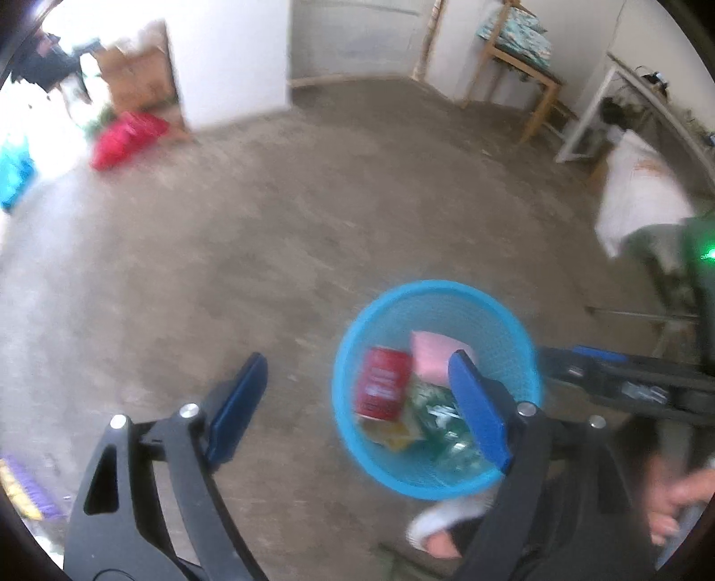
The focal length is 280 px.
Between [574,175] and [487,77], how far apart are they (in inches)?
27.79

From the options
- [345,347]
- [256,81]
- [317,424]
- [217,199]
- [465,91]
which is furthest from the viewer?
[465,91]

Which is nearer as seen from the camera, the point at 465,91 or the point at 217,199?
the point at 217,199

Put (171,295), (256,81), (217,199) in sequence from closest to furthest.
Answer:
(171,295), (217,199), (256,81)

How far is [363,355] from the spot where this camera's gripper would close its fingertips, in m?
0.210

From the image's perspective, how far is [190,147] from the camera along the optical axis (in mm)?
699

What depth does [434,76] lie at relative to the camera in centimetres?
112.8

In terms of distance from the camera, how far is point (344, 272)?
559 millimetres

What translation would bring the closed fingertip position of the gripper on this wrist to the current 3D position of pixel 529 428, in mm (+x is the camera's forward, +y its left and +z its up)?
(-66, -53, -9)

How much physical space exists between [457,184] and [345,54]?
887 mm

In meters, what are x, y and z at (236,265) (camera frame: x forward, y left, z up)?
(0.532, 0.255, 0.041)

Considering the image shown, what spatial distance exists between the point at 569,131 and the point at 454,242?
4.970 feet

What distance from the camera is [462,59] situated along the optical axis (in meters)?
0.926

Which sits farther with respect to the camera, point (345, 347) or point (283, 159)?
point (283, 159)

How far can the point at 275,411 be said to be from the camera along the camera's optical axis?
1.358ft

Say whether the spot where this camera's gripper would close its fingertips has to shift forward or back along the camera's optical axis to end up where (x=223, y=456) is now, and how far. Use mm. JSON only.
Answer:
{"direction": "back", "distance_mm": 65}

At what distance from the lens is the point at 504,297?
1.927ft

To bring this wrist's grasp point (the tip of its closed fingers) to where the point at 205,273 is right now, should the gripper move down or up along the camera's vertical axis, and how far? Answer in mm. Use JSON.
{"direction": "up", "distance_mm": 59}

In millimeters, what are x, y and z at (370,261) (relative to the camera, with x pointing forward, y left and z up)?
(579, -25, 51)

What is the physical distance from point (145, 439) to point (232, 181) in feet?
2.374

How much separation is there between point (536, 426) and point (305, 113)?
105.6 centimetres

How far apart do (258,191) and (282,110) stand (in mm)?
466

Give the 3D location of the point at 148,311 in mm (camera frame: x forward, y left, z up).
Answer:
(451, 443, -55)

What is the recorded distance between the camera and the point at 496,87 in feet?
3.714

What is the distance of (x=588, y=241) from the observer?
0.780 m

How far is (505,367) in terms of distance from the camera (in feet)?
1.059

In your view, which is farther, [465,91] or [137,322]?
[465,91]
